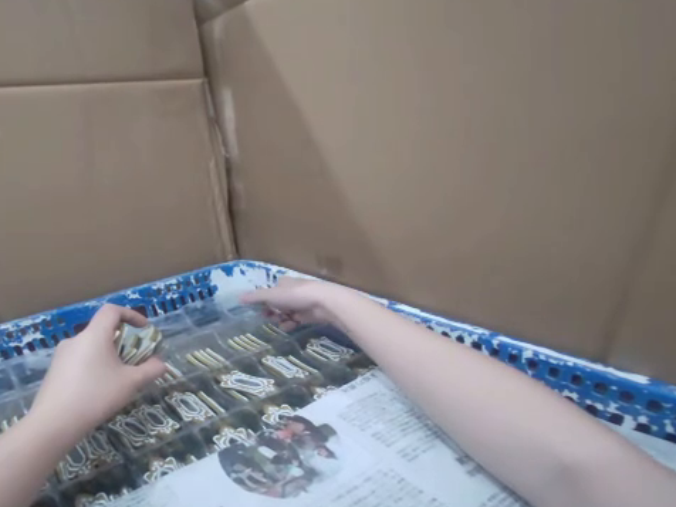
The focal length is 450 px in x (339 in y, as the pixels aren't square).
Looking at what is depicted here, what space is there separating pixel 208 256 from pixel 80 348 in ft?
1.11

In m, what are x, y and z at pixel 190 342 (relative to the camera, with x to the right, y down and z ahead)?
(-0.178, 0.143, 0.513)

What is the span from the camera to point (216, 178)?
570mm

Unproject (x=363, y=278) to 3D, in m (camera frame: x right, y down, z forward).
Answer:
(0.023, 0.035, 0.477)

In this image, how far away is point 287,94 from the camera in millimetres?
463

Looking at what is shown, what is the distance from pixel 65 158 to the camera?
44.1 cm

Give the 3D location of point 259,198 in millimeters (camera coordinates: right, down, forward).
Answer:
(-100, -91, 562)

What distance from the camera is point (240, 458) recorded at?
0.27m

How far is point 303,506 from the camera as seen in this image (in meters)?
0.24

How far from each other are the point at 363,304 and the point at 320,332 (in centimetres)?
12.5

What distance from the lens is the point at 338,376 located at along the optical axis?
407mm

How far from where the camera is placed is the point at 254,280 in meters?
0.59

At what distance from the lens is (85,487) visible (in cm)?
26.3

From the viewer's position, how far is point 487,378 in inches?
11.43
